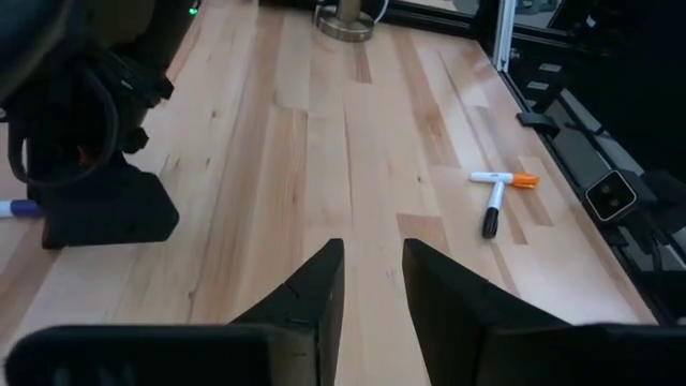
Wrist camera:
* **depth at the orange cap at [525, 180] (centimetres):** 39.0
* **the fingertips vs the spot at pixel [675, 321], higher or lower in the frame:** higher
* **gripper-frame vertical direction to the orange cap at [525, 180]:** down
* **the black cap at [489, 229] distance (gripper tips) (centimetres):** 25.6
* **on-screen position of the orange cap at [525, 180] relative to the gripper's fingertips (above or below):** above
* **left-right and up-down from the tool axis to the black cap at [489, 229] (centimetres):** 12.7 right, 8.8 down
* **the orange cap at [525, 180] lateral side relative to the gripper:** right
